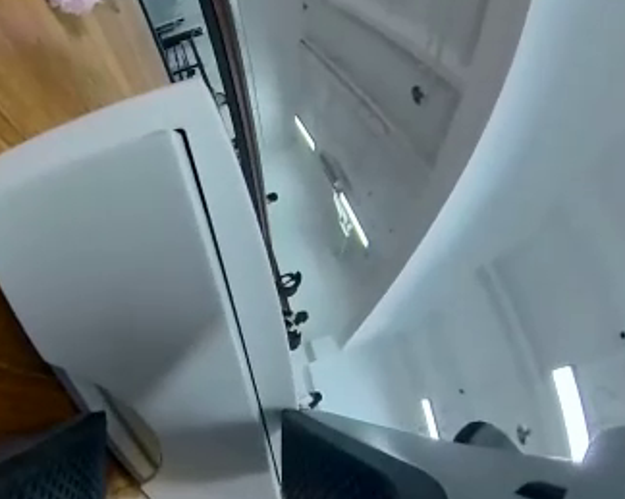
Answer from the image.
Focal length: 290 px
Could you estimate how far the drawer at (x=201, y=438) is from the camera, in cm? Roughly 8.1 centimetres from the viewpoint.
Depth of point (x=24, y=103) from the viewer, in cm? I'd estimate 9.1 centimetres.
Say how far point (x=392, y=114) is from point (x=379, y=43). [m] 0.915 metres or so.
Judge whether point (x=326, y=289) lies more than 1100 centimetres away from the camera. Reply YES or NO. NO.
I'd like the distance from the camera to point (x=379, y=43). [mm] It's 3547 millimetres away.
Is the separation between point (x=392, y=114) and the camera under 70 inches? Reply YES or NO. NO.
